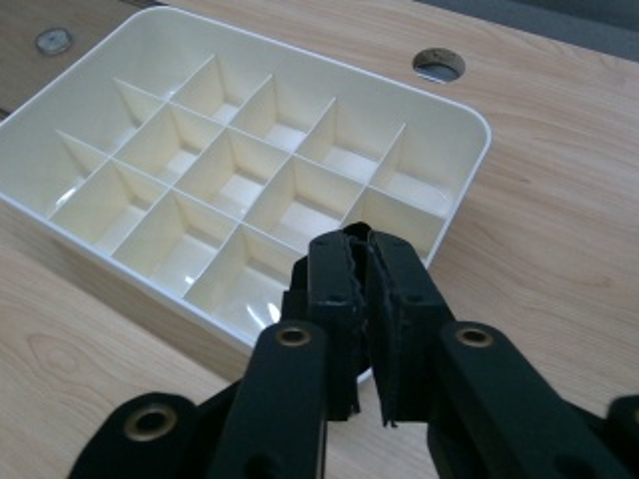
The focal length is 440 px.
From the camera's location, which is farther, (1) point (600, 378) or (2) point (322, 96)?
(2) point (322, 96)

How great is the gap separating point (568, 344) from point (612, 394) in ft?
0.12

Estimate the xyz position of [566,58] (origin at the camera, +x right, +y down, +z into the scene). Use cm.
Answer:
(23.3, -17.1, 40.8)

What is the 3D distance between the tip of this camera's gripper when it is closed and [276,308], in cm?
18.9

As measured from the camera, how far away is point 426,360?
7.6 centimetres

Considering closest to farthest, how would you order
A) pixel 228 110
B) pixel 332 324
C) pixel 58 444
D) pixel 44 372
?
1. pixel 332 324
2. pixel 58 444
3. pixel 44 372
4. pixel 228 110

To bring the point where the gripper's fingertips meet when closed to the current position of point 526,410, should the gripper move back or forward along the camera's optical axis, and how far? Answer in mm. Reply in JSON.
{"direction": "back", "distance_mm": 58}

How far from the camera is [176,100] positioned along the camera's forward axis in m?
0.34

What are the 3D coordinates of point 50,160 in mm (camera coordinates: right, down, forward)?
(-203, -60, 327)

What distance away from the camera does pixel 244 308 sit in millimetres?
296

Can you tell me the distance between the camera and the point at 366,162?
0.35 metres

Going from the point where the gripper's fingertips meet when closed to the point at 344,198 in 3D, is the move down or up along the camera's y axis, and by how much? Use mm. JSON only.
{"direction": "up", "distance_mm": 36}

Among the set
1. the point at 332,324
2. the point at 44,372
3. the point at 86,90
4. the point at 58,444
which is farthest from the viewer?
the point at 86,90

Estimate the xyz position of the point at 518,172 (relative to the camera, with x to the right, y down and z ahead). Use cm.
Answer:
(15.8, -5.3, 34.4)

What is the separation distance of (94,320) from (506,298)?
281 mm

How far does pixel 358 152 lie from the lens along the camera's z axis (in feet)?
1.17

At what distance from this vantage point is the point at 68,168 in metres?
0.34

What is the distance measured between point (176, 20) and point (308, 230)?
0.20 meters

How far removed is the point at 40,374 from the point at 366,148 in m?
0.28

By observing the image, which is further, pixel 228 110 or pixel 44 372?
pixel 228 110

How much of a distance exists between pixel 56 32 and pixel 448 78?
1.343ft

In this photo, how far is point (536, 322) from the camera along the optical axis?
0.28m

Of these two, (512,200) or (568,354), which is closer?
(568,354)

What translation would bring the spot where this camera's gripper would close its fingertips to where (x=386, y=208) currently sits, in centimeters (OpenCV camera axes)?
(3.6, -2.7, 17.7)

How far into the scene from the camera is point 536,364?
0.27m

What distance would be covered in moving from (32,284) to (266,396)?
0.33 m

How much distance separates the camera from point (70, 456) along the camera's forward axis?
0.26 meters
